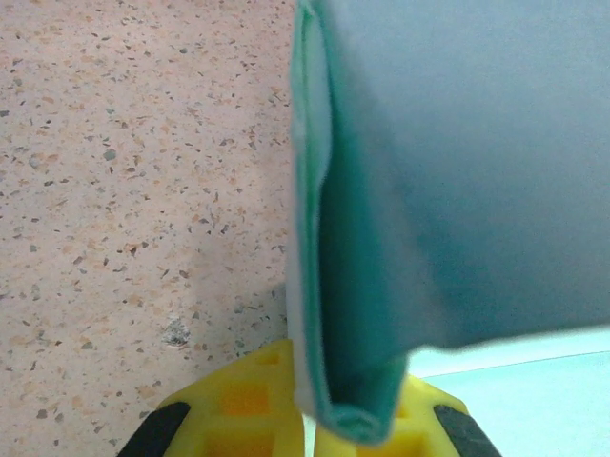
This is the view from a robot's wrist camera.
**Question:** Pixel (220, 108) is how far from the camera? Use inches. Reply in plain English.
**Answer:** Pixel (220, 108) sits about 6 inches away.

**Question:** So is pixel (61, 228) further from the camera than 8.3 inches, would you say? Yes or no?
**Answer:** no

**Question:** I'd like the distance from the camera to pixel (274, 26). Use inches. Reply in plain English.
**Answer:** 7 inches or so.

**Question:** What is the distance between pixel (136, 136) and pixel (274, 26), measured point to point? Use inches. Reply in plain English.
**Answer:** It's about 4 inches.

**Question:** Order pixel (207, 271) and pixel (301, 380) by distance to the camera: which is closest? Reply in plain English.
**Answer:** Closer: pixel (301, 380)

